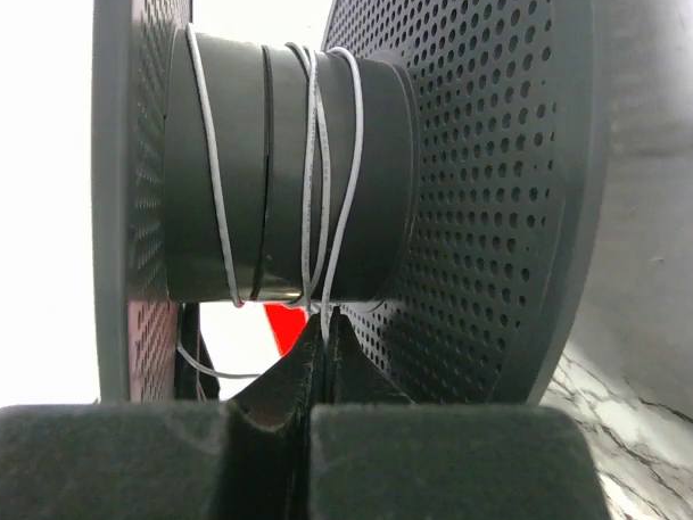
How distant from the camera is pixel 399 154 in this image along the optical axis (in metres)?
0.125

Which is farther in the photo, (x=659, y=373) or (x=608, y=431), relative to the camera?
(x=608, y=431)

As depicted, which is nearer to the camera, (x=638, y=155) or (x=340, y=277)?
(x=638, y=155)

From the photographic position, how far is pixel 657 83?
0.271ft

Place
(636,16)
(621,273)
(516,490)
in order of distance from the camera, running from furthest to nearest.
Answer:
(621,273) > (636,16) > (516,490)

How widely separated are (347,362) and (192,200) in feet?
0.178

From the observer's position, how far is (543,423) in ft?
0.107

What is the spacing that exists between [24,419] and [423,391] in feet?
0.322

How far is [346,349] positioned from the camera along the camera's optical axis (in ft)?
0.346

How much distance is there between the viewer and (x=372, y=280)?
136 mm

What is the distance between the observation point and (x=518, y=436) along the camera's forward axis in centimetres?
3.2

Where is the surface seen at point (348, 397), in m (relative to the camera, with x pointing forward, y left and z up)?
(0.078, 0.000, -0.024)

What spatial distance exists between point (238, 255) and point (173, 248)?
0.016m

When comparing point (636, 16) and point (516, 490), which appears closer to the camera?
point (516, 490)

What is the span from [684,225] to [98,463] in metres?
0.102

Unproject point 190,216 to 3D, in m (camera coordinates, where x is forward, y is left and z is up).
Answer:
(0.111, 0.039, 0.011)

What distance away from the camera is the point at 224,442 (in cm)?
3.7

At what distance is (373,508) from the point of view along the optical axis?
2.9 centimetres

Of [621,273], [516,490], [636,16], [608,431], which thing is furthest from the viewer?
[608,431]

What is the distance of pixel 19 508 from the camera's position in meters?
0.030

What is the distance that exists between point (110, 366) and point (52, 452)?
3.7cm

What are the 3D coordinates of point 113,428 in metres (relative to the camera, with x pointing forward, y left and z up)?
(0.033, 0.017, -0.013)

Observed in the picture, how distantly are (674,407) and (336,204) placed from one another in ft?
0.308
